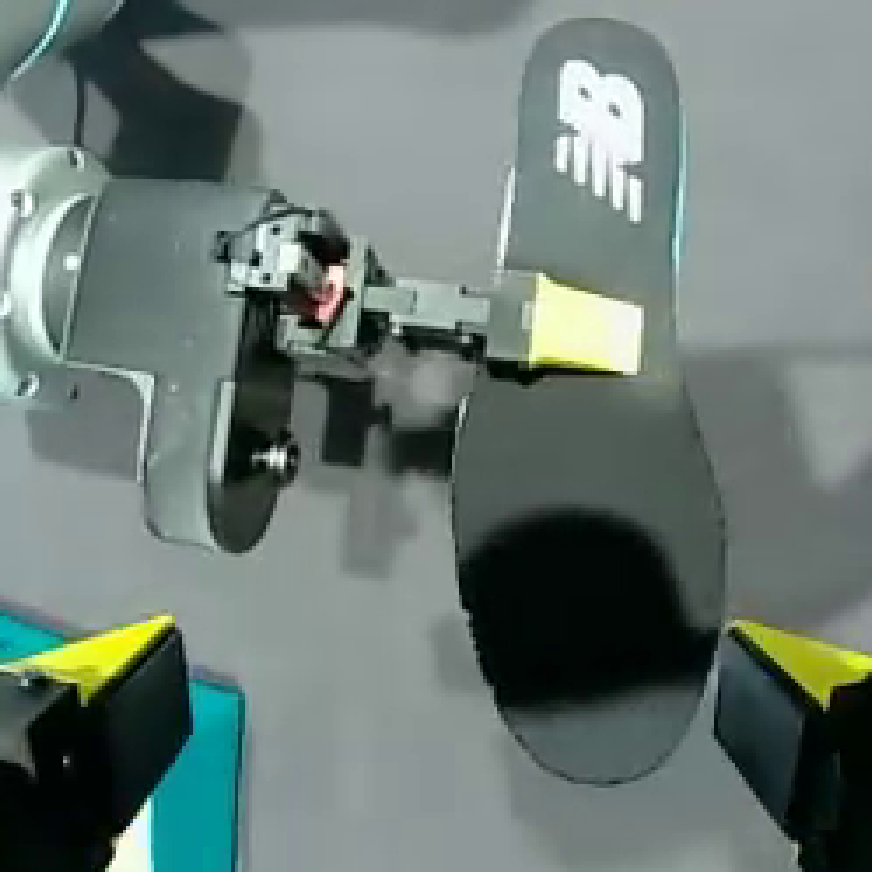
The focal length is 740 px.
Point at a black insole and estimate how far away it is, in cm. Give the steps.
Location: (586, 509)
Edge pixels: (462, 415), (685, 392)
Apparent span = sqrt((685 - 462)^2 + (415 - 392)^2) = 224 px
Actual span ≈ 7.1 cm
Depth = focal length * actual span / apparent span = 740 * 7.1 / 224 = 23.5 cm
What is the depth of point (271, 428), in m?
0.233
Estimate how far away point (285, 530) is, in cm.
44.9
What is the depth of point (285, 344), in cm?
21.4
